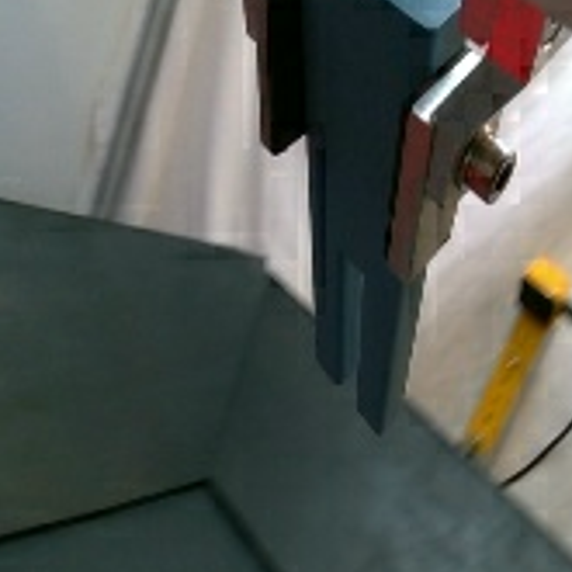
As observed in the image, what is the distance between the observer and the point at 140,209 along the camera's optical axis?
3.387 feet

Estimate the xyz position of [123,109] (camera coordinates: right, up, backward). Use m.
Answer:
(-0.303, 0.248, -1.032)

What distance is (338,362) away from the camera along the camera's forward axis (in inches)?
8.77

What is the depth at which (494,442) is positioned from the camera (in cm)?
61.2

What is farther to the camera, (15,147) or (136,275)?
(15,147)

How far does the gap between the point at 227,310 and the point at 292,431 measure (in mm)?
138

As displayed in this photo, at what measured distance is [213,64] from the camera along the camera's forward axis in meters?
0.946

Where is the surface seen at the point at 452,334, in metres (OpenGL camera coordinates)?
(0.213, -0.047, -0.682)

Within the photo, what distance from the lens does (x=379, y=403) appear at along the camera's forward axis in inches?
8.10

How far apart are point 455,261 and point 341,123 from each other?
1.904ft

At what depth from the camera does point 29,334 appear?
0.469 m

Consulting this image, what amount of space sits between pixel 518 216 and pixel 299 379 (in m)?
0.304

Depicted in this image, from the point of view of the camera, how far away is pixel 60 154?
1.053m

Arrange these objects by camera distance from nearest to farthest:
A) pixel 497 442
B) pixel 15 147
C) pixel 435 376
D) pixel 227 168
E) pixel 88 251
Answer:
1. pixel 88 251
2. pixel 497 442
3. pixel 435 376
4. pixel 227 168
5. pixel 15 147

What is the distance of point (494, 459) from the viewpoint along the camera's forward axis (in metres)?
0.641

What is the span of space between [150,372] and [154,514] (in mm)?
105

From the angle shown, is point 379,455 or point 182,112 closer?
point 379,455

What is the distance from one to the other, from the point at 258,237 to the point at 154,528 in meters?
0.426

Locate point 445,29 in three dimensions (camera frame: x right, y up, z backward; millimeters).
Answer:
(33, 39, -109)

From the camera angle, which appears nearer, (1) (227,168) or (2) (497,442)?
(2) (497,442)

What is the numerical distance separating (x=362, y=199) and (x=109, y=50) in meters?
1.009

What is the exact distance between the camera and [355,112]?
5.37 inches

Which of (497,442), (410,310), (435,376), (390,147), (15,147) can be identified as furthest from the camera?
(15,147)
